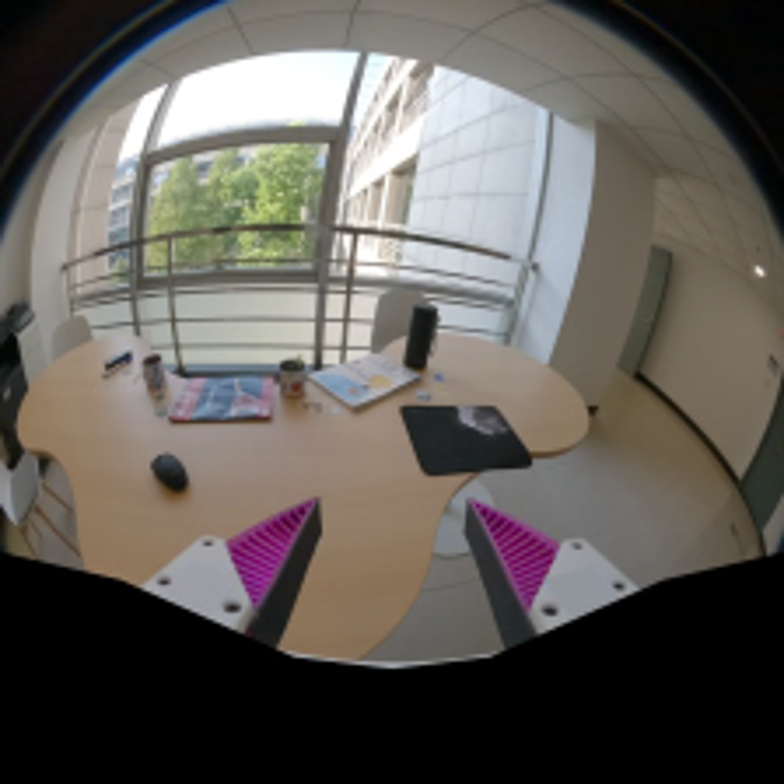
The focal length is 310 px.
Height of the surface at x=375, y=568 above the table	0.0 cm
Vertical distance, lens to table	44.8 cm
